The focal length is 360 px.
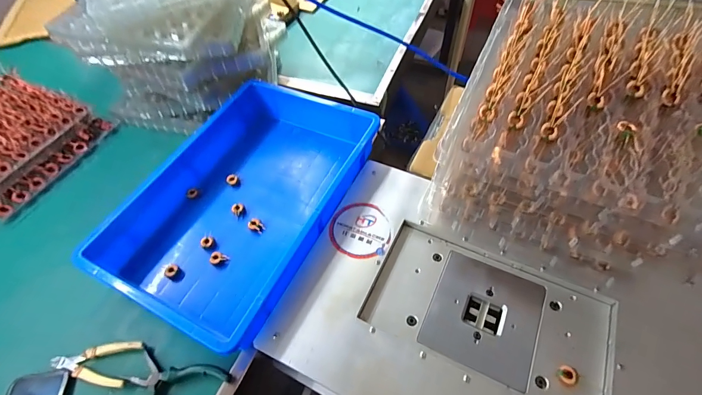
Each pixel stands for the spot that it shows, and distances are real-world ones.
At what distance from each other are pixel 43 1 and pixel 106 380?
4.177ft

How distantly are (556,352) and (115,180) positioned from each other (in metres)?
0.865

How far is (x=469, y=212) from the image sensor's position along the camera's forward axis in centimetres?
52.3

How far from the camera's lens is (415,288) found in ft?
1.672

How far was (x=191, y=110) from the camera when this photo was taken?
74.5 centimetres

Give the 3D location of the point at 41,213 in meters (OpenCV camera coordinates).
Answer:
(-0.585, 0.031, 0.678)

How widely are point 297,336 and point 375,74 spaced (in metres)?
0.627

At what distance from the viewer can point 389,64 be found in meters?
0.858

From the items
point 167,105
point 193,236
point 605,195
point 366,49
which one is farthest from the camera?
point 366,49

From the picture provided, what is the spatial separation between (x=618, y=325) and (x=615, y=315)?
0.040 ft

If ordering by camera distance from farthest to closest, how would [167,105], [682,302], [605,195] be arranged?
1. [167,105]
2. [682,302]
3. [605,195]

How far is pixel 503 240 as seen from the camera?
51.1cm

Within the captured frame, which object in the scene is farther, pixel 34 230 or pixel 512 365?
pixel 34 230

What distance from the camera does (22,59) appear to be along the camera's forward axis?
98.1 cm

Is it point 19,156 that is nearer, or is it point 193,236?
point 193,236

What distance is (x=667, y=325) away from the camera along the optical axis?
43.7cm

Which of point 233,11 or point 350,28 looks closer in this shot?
point 233,11

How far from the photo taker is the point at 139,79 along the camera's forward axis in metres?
0.694

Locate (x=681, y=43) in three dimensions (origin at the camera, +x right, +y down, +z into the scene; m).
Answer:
(0.404, -0.188, 0.438)

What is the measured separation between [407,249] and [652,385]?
32.0 centimetres

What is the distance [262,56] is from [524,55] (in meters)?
0.484

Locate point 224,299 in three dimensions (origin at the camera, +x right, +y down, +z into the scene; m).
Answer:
(-0.189, 0.151, 0.535)

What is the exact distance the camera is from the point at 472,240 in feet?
1.731
